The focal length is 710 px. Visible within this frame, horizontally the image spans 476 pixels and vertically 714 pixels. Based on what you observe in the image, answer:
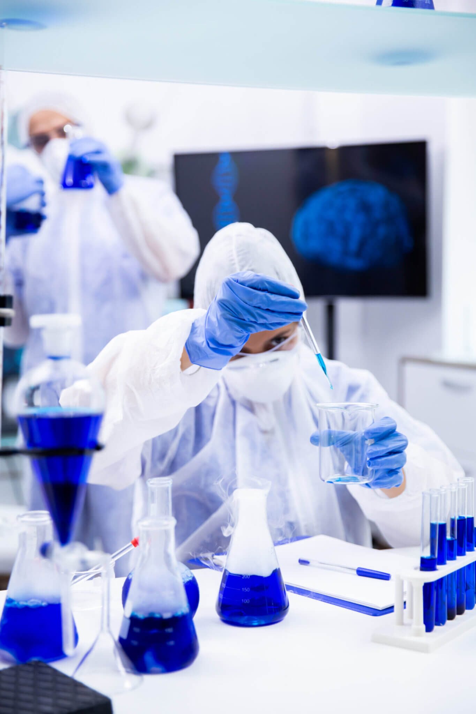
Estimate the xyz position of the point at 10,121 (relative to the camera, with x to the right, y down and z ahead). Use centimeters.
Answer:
(-95, -99, 296)

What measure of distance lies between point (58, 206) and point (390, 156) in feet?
4.95

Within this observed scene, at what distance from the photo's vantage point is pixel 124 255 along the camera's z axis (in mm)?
2461

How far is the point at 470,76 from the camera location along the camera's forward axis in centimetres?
117

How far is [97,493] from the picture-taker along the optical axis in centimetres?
219

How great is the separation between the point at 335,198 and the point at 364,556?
2309mm

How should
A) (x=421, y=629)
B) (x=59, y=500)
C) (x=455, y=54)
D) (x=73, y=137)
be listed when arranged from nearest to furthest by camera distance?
1. (x=59, y=500)
2. (x=421, y=629)
3. (x=455, y=54)
4. (x=73, y=137)

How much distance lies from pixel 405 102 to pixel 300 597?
9.81 feet

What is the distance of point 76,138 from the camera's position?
2.00 metres

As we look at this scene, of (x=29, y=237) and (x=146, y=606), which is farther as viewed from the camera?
(x=29, y=237)

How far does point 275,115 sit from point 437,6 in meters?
1.85

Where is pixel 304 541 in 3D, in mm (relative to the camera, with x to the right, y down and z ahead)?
(120, 334, 1277)

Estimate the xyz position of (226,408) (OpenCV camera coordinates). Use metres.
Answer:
(-0.02, 0.11, 1.51)

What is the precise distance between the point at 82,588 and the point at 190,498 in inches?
17.1

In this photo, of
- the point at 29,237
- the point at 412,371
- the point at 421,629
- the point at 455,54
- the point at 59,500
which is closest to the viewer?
the point at 59,500

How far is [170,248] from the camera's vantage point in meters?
2.40

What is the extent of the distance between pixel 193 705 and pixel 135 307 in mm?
1854

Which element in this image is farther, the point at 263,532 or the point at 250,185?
the point at 250,185

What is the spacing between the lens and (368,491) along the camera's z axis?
1.33 m

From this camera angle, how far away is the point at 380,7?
96cm

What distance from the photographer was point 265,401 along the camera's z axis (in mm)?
1484

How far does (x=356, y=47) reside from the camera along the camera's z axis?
3.41 ft

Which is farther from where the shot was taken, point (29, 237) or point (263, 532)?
point (29, 237)
